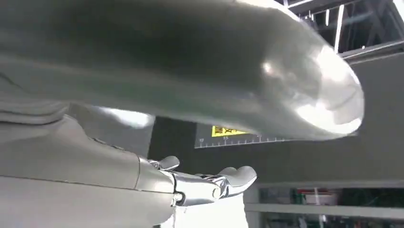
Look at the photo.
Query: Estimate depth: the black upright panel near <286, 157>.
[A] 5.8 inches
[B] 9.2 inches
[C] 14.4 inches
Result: B
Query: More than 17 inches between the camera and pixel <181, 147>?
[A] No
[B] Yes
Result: A
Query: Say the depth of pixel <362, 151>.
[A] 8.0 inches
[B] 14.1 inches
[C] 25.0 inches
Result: A
